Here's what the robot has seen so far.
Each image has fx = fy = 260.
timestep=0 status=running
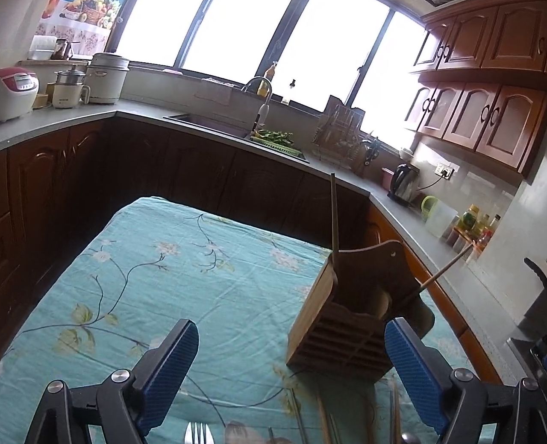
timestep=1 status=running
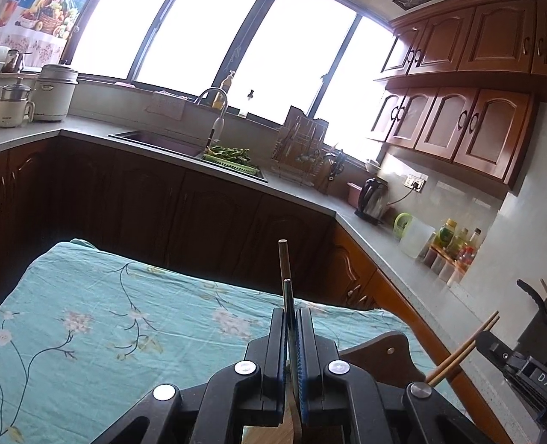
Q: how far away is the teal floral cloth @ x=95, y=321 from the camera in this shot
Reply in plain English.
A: Looks like 0.252m.
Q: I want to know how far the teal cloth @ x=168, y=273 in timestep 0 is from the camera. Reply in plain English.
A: Depth: 0.355m.
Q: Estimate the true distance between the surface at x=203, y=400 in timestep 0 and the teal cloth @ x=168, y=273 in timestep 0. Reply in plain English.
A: About 0.200m apart.
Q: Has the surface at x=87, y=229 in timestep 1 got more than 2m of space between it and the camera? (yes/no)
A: no
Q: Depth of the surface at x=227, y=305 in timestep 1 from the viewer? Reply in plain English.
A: The surface at x=227, y=305 in timestep 1 sits about 0.387m away.
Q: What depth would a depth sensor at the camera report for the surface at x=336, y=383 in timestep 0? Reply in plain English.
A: Close to 0.264m.
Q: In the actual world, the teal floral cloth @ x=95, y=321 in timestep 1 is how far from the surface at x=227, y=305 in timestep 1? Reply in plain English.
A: It's about 0.197m.
